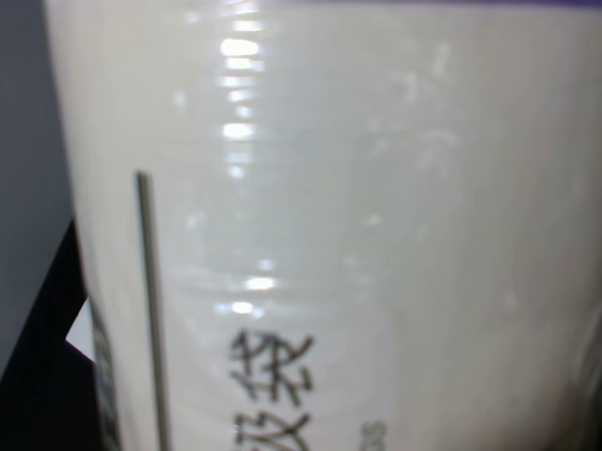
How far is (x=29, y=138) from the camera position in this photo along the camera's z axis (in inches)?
19.53

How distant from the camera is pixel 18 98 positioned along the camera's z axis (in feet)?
1.60

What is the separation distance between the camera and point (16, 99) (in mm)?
488

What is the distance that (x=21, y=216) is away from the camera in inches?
20.05

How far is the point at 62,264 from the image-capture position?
1.603 ft
